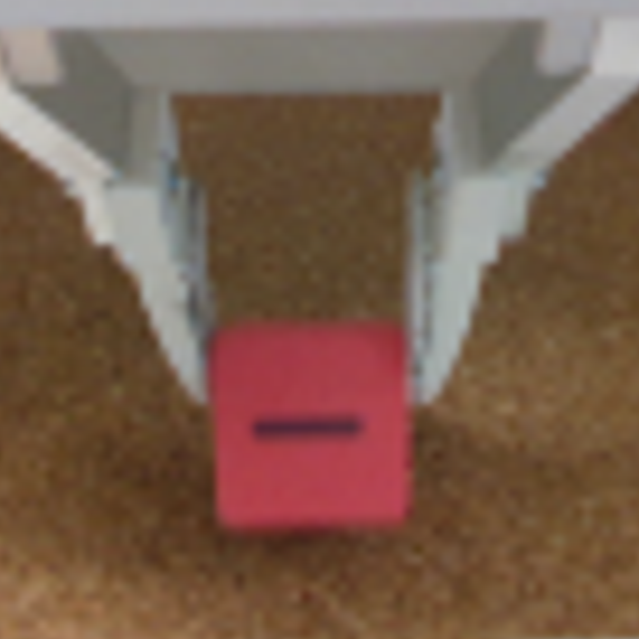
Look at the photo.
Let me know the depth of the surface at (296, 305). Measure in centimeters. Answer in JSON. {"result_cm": 27.1}
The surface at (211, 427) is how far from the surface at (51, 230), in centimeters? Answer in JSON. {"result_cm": 11.4}
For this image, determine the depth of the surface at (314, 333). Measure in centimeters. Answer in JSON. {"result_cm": 17.4}
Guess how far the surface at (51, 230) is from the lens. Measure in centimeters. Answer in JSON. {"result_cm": 30.8}
